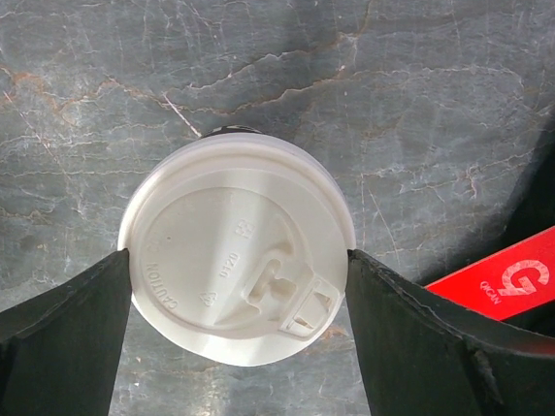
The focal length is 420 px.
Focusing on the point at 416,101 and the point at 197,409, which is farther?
the point at 197,409

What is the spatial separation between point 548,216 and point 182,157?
0.743 ft

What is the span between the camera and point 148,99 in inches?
9.22

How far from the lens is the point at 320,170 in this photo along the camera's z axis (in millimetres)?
146

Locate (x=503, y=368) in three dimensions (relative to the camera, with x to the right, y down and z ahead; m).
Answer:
(0.031, 0.022, 0.061)

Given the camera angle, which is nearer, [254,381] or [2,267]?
[2,267]

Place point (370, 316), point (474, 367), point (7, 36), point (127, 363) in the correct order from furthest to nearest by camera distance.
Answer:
point (127, 363)
point (7, 36)
point (370, 316)
point (474, 367)

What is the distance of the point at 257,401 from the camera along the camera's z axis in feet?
1.075

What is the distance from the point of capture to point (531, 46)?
0.248 m

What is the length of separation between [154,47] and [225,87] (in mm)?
44

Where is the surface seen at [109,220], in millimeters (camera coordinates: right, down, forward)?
(-107, 8, 258)

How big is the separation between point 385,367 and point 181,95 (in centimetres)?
18.4

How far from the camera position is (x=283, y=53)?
234 millimetres

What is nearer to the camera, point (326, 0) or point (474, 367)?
point (474, 367)

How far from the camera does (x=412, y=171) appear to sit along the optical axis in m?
0.269

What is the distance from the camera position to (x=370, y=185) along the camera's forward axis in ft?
0.883

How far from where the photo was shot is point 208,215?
140mm

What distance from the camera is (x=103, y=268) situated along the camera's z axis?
0.118 metres

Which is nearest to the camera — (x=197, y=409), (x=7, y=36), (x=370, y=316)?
(x=370, y=316)

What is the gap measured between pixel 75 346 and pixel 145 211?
0.058 meters

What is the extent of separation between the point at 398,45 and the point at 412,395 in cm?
20.1

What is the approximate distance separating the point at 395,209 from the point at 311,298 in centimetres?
14.3

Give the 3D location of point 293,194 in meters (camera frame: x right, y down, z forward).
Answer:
(0.005, -0.004, 0.140)
